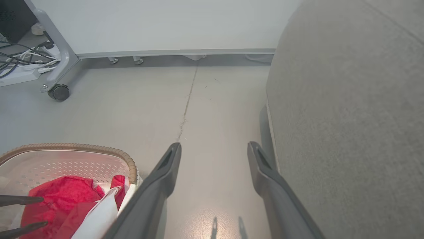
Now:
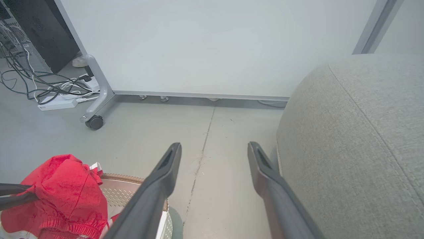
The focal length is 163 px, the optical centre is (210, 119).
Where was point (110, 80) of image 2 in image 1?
[71, 42]
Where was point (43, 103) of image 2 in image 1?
[1, 77]
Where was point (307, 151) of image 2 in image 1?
[303, 95]
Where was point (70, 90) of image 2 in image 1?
[31, 60]
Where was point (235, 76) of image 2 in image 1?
[216, 25]
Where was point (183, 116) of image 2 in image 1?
[160, 79]
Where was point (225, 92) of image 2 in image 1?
[206, 47]
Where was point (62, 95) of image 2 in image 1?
[22, 66]
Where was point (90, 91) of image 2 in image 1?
[53, 60]
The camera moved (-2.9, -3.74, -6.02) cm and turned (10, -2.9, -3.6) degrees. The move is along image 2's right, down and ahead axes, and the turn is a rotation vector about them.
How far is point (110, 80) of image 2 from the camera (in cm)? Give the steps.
Same point in image 1: (71, 42)
Lens distortion: too large to triangulate
Depth by eye ≈ 68.8 cm
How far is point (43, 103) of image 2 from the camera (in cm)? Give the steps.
Same point in image 1: (1, 77)
Lens distortion: too large to triangulate
Depth by eye ≈ 78.3 cm
